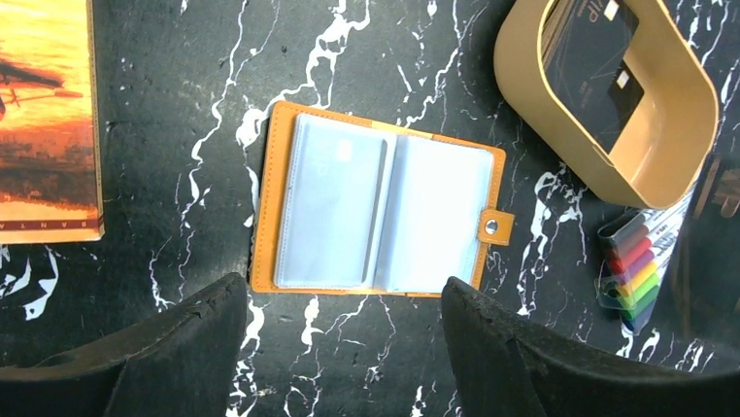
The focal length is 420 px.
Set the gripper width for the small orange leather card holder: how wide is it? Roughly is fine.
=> roughly 101 millimetres
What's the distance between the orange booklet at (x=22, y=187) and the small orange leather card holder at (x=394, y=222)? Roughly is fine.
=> roughly 181 millimetres
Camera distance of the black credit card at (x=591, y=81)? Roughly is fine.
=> About 268 millimetres.
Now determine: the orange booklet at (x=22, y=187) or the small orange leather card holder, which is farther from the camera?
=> That would be the small orange leather card holder.
